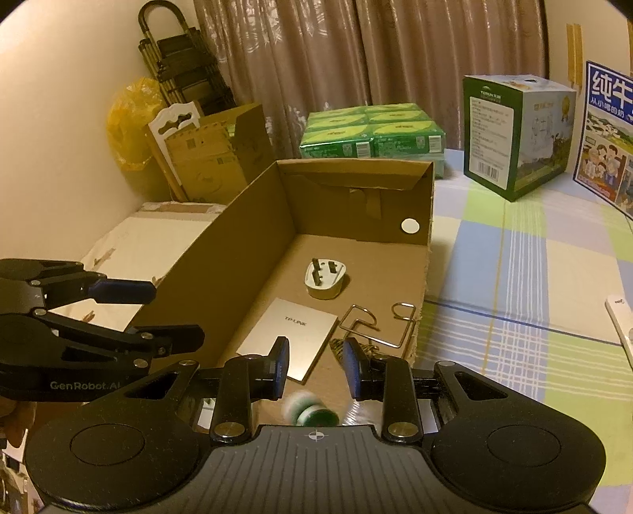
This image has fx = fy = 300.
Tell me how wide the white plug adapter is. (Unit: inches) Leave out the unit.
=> 1.9
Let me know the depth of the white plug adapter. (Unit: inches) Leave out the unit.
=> 14.0
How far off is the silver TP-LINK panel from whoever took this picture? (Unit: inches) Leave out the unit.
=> 12.8
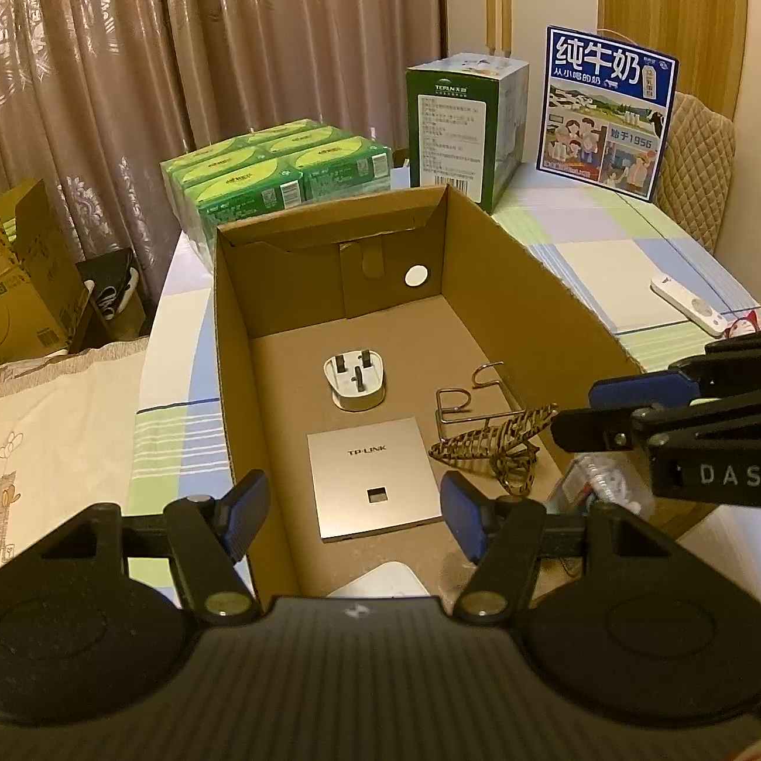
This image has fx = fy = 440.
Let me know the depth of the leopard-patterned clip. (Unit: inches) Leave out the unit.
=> 11.8
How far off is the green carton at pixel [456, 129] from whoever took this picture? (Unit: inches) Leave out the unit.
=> 19.6
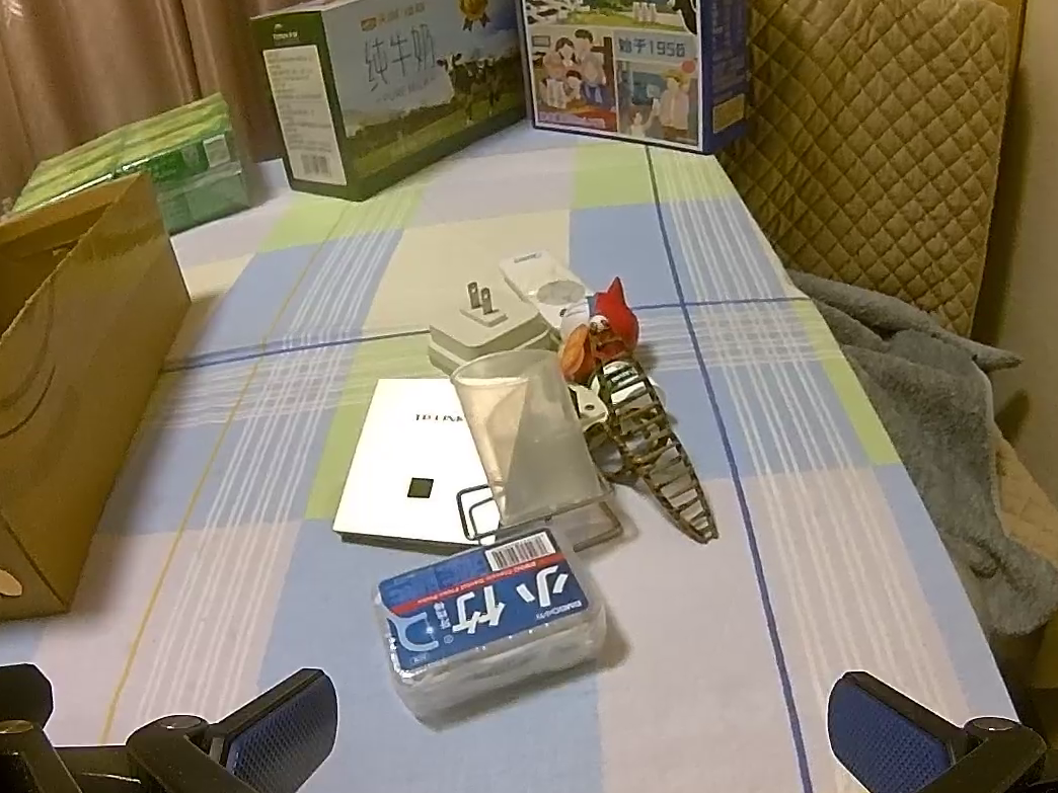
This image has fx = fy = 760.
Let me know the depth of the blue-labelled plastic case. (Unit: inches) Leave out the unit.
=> 11.1
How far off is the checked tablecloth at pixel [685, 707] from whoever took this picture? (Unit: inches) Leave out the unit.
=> 11.2
